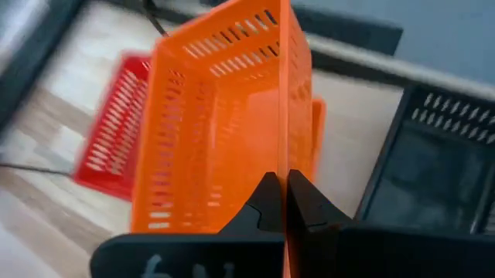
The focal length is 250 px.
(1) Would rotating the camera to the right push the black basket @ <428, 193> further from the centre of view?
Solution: no
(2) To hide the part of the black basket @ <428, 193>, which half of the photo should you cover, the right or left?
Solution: right
